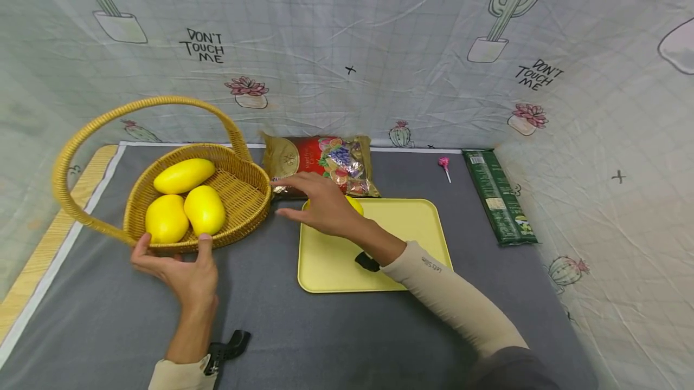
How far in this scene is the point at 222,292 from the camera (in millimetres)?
462

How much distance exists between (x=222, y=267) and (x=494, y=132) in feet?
2.381

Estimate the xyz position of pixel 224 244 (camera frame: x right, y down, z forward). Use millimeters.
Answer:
(-245, 102, 496)

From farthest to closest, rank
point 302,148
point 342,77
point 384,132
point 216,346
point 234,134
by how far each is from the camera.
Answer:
1. point 384,132
2. point 302,148
3. point 342,77
4. point 234,134
5. point 216,346

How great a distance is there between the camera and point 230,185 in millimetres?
580

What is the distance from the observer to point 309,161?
1.911 ft

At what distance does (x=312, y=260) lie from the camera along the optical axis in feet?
1.636

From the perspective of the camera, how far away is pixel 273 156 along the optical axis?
60.2 cm

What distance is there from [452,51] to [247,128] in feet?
1.588

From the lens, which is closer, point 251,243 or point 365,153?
point 251,243

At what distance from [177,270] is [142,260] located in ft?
0.216

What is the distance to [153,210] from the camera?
1.565 feet

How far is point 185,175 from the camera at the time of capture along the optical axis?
0.513 m

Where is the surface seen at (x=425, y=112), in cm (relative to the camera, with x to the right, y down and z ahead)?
(18.4, -22.7, 61.6)

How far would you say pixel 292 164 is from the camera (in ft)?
1.893

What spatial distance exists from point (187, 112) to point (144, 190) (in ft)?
0.695

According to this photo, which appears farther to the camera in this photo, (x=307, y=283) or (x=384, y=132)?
(x=384, y=132)

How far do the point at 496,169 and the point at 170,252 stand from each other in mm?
769

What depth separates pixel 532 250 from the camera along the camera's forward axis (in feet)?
1.838

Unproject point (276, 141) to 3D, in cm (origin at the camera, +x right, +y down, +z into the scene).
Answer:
(-17.9, -15.0, 62.3)

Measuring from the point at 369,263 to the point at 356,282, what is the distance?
81 mm

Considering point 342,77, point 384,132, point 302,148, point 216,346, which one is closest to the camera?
point 216,346

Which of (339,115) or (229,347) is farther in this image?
(339,115)
